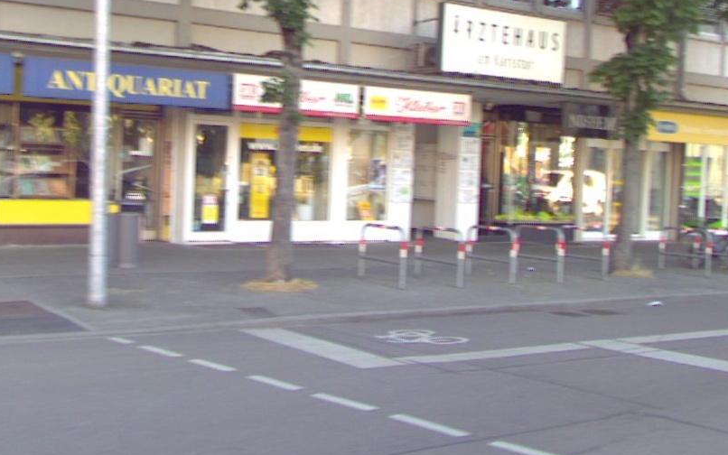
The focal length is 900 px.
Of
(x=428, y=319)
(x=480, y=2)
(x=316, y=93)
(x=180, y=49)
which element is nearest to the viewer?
(x=428, y=319)

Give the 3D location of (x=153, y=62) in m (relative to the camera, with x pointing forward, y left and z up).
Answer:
(13.24, 3.17, 2.41)

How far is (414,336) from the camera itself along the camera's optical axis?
9.20 meters

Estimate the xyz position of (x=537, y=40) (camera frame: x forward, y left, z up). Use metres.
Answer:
(18.45, -3.27, 3.53)

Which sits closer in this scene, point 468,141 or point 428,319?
point 428,319

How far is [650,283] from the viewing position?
1473cm

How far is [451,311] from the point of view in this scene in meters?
11.2

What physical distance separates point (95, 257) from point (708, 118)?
1694cm

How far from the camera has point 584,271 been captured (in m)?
15.4

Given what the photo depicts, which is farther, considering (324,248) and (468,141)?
(468,141)

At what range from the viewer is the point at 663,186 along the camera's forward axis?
24.9m

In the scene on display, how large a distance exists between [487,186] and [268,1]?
458 inches

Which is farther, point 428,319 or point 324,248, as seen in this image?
point 324,248

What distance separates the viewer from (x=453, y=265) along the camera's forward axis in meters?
15.1

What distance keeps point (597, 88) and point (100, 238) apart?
41.9ft

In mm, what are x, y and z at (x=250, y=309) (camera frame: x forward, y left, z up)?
(9743, 1233, -861)

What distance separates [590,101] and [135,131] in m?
9.47

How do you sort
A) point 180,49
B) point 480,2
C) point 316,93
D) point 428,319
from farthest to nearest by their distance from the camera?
1. point 480,2
2. point 316,93
3. point 180,49
4. point 428,319

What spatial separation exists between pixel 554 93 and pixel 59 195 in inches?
402

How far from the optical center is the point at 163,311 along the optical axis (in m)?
9.41

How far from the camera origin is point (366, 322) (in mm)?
9846

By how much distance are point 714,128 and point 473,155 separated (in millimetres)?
6187

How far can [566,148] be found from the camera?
75.5 ft
